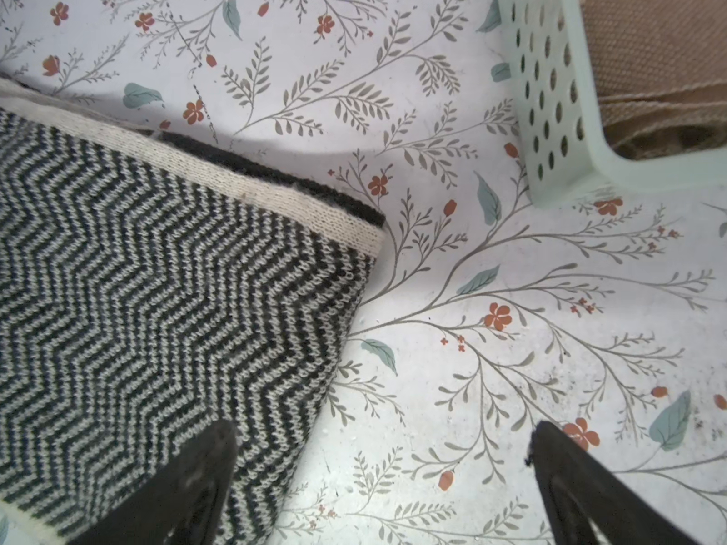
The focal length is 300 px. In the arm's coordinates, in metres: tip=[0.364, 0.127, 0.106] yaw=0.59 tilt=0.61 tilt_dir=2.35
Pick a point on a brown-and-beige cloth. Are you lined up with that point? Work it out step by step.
Brown-and-beige cloth: at (684, 59)
Spot straight below the gripper: (405, 378)
Gap right in the image: about 0.108 m
Gap up in the image: about 0.125 m
Image right, in the arm's axes = (cos(yaw), sin(yaw)) = (cos(0.59), sin(0.59)) = (0.831, 0.556)
Image up, in the arm's axes = (-sin(yaw), cos(yaw)) = (-0.556, 0.831)
Move = gap right * image right + gap up * image up = 0.108 * (0.831, 0.556) + 0.125 * (-0.556, 0.831) = (0.020, 0.164) m
Goal = tip + move = (0.364, 0.127) + (0.020, 0.164) = (0.384, 0.291) m
Length of the move = sqrt(0.020^2 + 0.164^2) = 0.165 m
Lined up (within 0.02 m)? 0.165 >= 0.02, so no
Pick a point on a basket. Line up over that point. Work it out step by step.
Basket: at (575, 167)
Spot straight below the gripper: (405, 378)
Gap right in the image: about 0.074 m
Gap up in the image: about 0.094 m
Image right, in the arm's axes = (cos(yaw), sin(yaw)) = (cos(0.59), sin(0.59)) = (0.831, 0.556)
Image up, in the arm's axes = (-sin(yaw), cos(yaw)) = (-0.556, 0.831)
Move = gap right * image right + gap up * image up = 0.074 * (0.831, 0.556) + 0.094 * (-0.556, 0.831) = (0.009, 0.119) m
Goal = tip + move = (0.364, 0.127) + (0.009, 0.119) = (0.373, 0.246) m
Length of the move = sqrt(0.009^2 + 0.119^2) = 0.119 m
Lined up before the move (within 0.02 m)? 0.119 >= 0.02, so no
